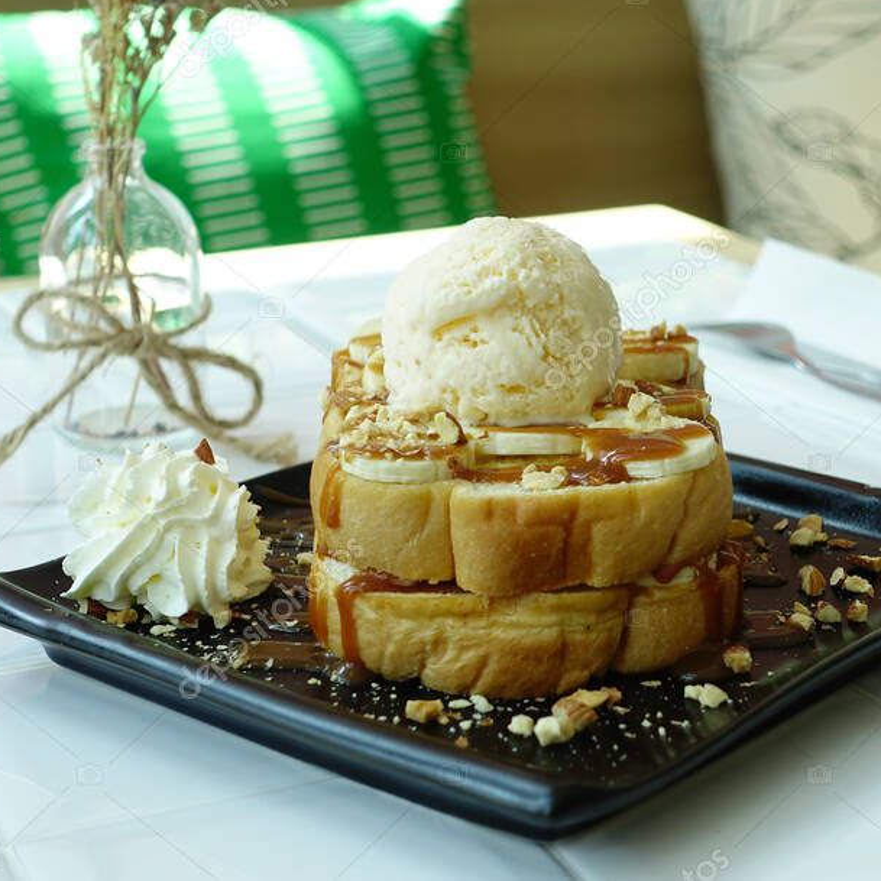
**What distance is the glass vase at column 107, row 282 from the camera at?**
Roughly 838 mm.

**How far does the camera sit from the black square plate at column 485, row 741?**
Looks like 610 mm.

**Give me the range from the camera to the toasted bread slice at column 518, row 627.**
634 mm.

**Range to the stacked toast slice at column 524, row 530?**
The stacked toast slice at column 524, row 530 sits about 634 mm away.

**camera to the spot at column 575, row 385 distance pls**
668 mm.

